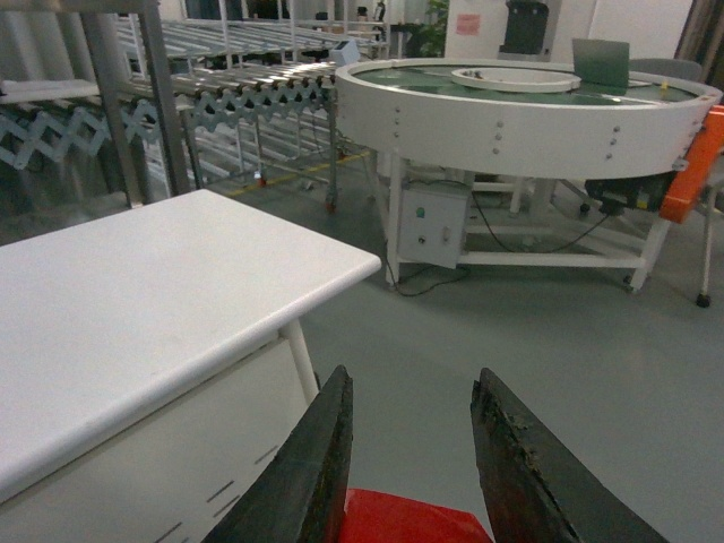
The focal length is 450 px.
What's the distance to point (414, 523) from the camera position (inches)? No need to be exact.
4
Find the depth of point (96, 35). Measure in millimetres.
1335
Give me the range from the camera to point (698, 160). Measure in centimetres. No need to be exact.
165
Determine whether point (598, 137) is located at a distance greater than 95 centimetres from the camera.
yes
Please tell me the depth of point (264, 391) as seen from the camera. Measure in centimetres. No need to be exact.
75
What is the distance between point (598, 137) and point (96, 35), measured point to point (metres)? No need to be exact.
1.59
